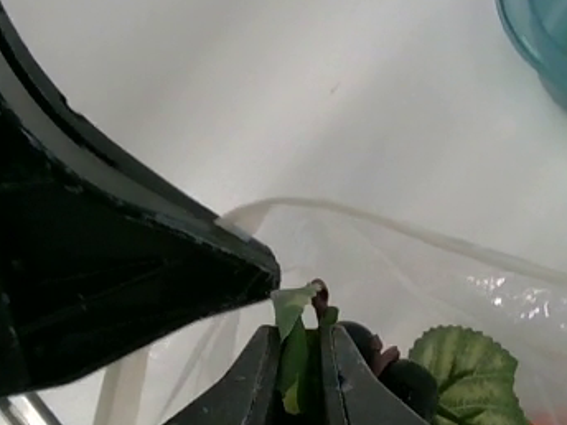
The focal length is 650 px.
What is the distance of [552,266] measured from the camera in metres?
0.359

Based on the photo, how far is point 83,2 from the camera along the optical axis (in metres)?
0.489

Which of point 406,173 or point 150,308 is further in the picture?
point 406,173

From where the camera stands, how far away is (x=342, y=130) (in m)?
0.413

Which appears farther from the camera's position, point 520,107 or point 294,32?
point 294,32

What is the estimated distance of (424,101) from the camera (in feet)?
1.333

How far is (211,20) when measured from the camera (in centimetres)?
45.9

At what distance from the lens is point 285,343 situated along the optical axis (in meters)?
0.130

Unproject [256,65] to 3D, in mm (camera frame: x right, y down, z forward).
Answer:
(-18, -98, 441)

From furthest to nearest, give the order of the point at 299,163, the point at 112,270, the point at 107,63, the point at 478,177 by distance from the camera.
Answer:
the point at 107,63, the point at 299,163, the point at 478,177, the point at 112,270

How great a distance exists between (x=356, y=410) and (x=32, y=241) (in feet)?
0.315

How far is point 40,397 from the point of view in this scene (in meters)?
0.407

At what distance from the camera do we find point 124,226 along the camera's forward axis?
164mm

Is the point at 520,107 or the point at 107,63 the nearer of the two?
the point at 520,107

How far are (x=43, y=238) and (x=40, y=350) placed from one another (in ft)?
0.110

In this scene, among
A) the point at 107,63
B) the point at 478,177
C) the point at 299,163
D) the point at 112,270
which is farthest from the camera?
the point at 107,63

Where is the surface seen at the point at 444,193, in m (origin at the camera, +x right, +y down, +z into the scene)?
(0.097, -0.011, 0.386)

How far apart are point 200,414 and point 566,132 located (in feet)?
1.144

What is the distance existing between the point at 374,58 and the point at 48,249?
30.8cm

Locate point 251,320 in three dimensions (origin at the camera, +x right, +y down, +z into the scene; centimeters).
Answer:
(-1.9, 6.5, 38.9)

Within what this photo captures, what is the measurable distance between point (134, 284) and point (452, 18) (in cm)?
31.9

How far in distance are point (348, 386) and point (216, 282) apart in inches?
3.62

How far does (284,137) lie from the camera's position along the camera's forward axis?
420 mm
